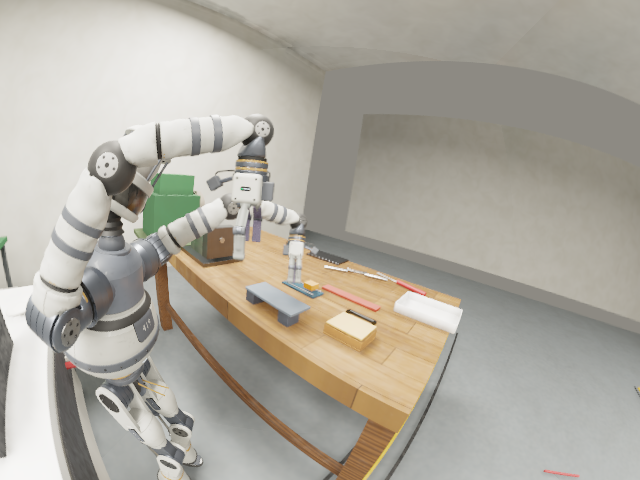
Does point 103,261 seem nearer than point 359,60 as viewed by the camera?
Yes

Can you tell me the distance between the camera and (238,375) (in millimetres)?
1498

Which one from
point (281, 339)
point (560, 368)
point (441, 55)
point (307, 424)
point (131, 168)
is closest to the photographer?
point (131, 168)

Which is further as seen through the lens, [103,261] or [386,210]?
[386,210]

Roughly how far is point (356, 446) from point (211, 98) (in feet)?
12.605

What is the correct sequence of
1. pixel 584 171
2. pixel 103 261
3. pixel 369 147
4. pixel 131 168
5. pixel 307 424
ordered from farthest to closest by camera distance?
pixel 369 147 → pixel 584 171 → pixel 307 424 → pixel 103 261 → pixel 131 168

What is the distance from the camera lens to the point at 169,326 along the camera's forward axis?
1.771 meters

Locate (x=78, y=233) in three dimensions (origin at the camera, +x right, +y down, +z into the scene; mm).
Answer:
(-358, -10, 240)

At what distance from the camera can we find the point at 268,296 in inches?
33.86

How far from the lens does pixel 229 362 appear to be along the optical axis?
160.8cm

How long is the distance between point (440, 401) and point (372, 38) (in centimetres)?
455.6

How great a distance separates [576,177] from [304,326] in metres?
7.398

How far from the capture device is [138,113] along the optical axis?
2135mm

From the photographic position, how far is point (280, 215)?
849mm

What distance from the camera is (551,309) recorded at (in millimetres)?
3226

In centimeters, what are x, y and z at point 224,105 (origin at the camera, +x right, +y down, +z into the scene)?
(-138.9, -195.7, 303.4)

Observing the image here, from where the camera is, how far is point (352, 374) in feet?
2.024

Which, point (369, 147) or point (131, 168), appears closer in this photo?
point (131, 168)

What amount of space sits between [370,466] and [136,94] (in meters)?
3.744

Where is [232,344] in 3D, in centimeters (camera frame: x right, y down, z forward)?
(-72.3, 86.4, 182.6)

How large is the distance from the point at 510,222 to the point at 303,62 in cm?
610.7

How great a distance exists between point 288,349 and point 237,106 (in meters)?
3.615

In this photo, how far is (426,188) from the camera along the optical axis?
6.406m
